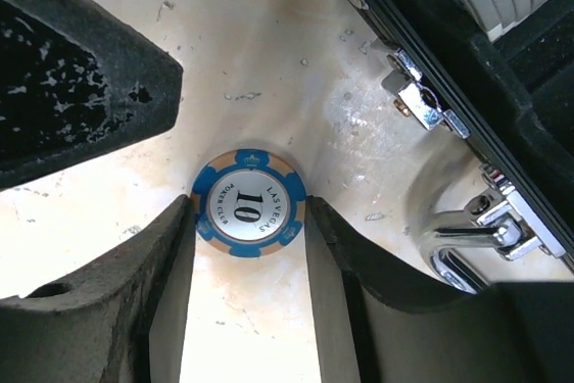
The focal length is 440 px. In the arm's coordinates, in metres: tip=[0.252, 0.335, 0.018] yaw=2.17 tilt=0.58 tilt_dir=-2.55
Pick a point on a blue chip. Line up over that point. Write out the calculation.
Blue chip: pixel (248, 195)
Where the gripper would land: (254, 203)
Gap right in the image ≈ -0.003 m
Gap up in the image ≈ 0.003 m
Image right, in the arm's axes = (cos(yaw), sin(yaw)) = (cos(2.17), sin(2.17)) = (-0.564, 0.826)
Image up, in the arm's axes = (-sin(yaw), cos(yaw)) = (-0.826, -0.564)
Move = gap right × image right + gap up × image up = -0.003 × (-0.564, 0.826) + 0.003 × (-0.826, -0.564) = (-0.001, -0.004) m
Goal = tip + move = (0.252, 0.335) + (-0.001, -0.004) = (0.251, 0.331) m
Length of the move = √((-0.001)² + (-0.004)²) = 0.004 m
Lined up already (within 0.02 m)? 0.004 < 0.02, so yes
